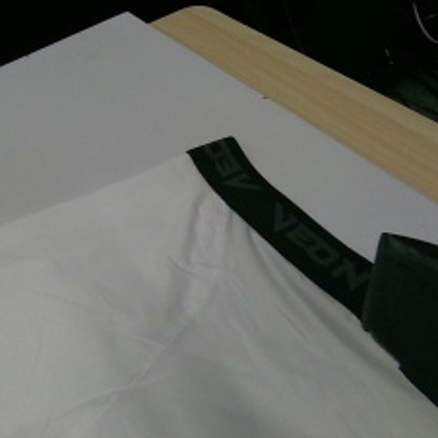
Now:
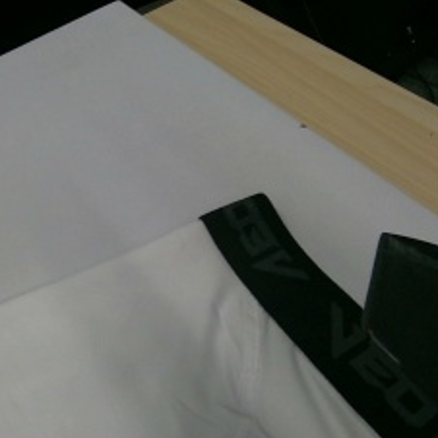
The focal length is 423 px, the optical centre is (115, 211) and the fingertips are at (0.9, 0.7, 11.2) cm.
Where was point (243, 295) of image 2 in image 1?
[216, 199]
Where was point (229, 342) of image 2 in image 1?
[205, 226]
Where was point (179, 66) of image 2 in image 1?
[174, 58]
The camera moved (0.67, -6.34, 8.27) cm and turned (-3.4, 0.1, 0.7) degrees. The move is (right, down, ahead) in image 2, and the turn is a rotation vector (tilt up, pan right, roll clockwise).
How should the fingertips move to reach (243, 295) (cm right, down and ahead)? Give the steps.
Match in image 1: (216, 199)
Lens distortion: small
With the camera's turn undone = (216, 199) rotated by (3.4, -0.1, -0.7) degrees = (215, 173)
Parallax in y = 173 - 295 = -122 px
Pixels from centre = 173 - 211 = -38 px
Depth = (focal length · move down - pixels from centre · move ahead) / parallax = (423 · (-6.34) - (-38) · 8.27) / (-122) = (-2681.82 - (-314.26)) / (-122) = -2367.56 / (-122) = 19.4 cm
Right of the camera = (x - centre x) · depth / focal length = (243 - 115) · 19.4 / 423 = 5.9 cm
Down from the camera = (y - centre y) · depth / focal length = (295 - 211) · 19.4 / 423 = 3.9 cm
From the fingertips = (right, down, depth) - fingertips = (5.9, 3.9, 19.4) - (0.9, 0.7, 11.2) = (5.0, 3.2, 8.2) cm
Would closing now pinch that exact spot? no
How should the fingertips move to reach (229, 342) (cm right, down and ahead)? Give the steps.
Match in image 1: (205, 226)
Lens distortion: small
With the camera's turn undone = (205, 226) rotated by (3.4, -0.1, -0.7) degrees = (204, 200)
Parallax in y = 200 - 342 = -142 px
Pixels from centre = 200 - 211 = -11 px
Depth = (focal length · move down - pixels from centre · move ahead) / parallax = (423 · (-6.34) - (-11) · 8.27) / (-142) = (-2681.82 - (-90.97)) / (-142) = -2590.85 / (-142) = 18.2 cm
Right of the camera = (x - centre x) · depth / focal length = (229 - 115) · 18.2 / 423 = 4.9 cm
Down from the camera = (y - centre y) · depth / focal length = (342 - 211) · 18.2 / 423 = 5.6 cm
From the fingertips = (right, down, depth) - fingertips = (4.9, 5.6, 18.2) - (0.9, 0.7, 11.2) = (4.0, 4.9, 7.0) cm
Would closing now pinch that exact spot? no
